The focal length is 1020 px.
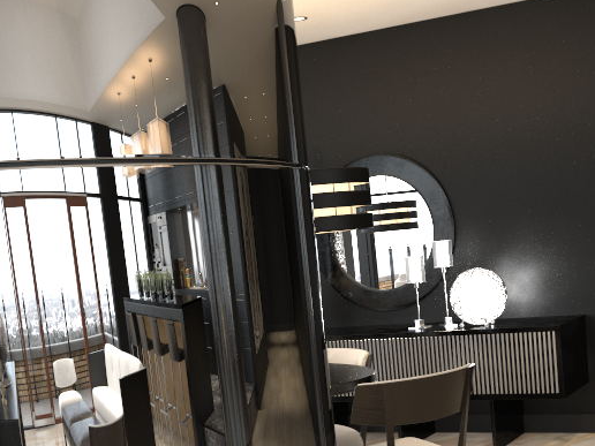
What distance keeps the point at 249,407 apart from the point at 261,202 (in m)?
0.26

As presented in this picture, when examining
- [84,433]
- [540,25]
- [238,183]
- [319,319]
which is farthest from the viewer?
[540,25]

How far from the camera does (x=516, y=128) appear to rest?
6.57 m

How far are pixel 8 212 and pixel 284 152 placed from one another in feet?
1.45

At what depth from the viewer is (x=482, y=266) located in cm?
670

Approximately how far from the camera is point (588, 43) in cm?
635

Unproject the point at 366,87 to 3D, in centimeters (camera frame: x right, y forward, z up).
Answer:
(47, 708, 90)

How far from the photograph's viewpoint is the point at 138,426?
113 cm

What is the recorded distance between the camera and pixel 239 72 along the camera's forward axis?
131 cm

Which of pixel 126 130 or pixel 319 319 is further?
pixel 319 319

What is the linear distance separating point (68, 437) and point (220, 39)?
1.69 ft

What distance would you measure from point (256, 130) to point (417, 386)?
2.85 m

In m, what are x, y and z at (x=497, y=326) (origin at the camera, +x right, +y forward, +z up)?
(1.22, 6.13, -0.62)

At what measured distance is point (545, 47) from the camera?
21.2ft

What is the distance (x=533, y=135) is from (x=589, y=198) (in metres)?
0.54

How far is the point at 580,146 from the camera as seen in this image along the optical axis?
6.38 meters

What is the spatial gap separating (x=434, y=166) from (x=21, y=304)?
593 cm

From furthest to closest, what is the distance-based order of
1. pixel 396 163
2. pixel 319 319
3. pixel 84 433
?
pixel 396 163 → pixel 319 319 → pixel 84 433

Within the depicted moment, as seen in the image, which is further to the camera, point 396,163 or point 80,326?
point 396,163

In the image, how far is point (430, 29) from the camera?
22.5 ft

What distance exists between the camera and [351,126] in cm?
715

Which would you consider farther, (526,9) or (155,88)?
(526,9)

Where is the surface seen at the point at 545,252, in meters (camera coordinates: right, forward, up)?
(1.59, 6.49, -0.19)
